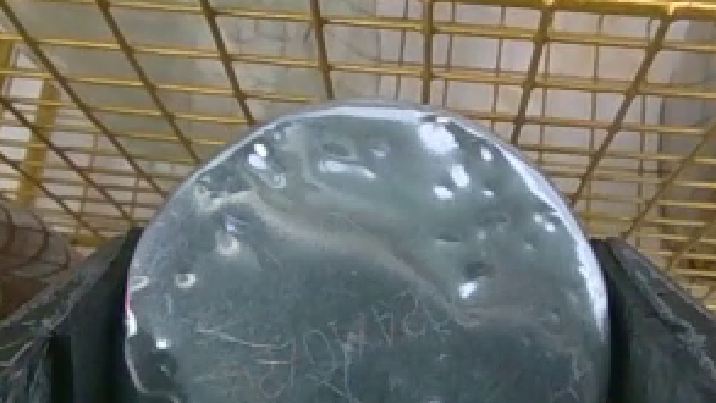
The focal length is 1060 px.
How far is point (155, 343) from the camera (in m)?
0.114
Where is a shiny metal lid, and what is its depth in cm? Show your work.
Pixel: (362, 326)
Edge pixels: (125, 344), (606, 363)
Span in the image = √((606 - 125)² + (363 - 344)²) = 481 px
True span ≈ 5.2 cm
Depth = focal length × true span / span in the image = 1060 × 5.2 / 481 = 11.5 cm
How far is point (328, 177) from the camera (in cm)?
11.6
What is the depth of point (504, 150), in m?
0.118
